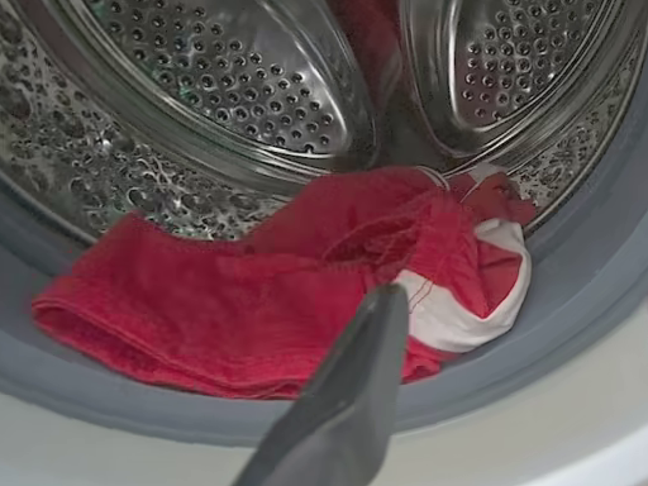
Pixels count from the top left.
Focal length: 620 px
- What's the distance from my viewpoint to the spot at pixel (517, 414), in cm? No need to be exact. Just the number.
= 26
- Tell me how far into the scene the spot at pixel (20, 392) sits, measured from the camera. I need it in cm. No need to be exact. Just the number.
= 27
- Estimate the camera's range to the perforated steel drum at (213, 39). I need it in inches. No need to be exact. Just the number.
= 20
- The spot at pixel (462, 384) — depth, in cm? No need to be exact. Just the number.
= 25
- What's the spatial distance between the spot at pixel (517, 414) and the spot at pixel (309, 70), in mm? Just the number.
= 346
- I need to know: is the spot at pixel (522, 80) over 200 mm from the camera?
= Yes.
